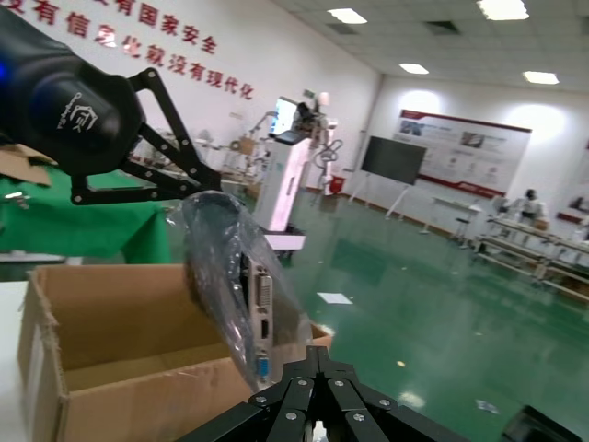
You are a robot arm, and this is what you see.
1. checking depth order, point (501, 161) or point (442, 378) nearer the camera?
point (442, 378)
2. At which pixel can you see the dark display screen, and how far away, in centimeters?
(395, 159), 701 cm
